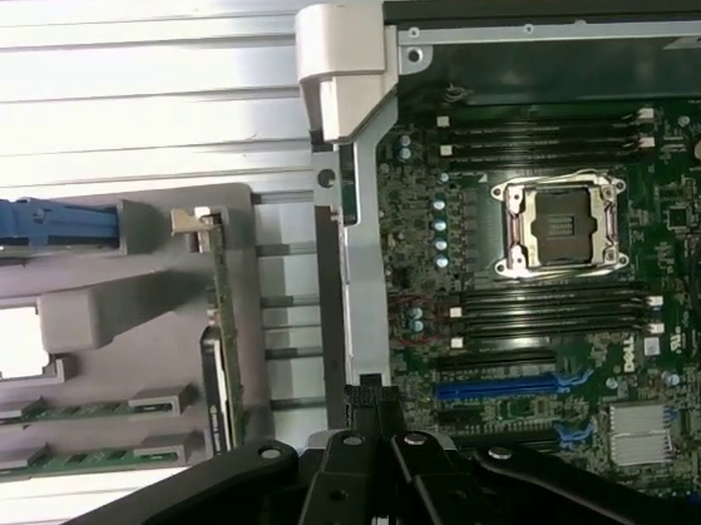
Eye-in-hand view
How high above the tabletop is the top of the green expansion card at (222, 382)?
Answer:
0.120m
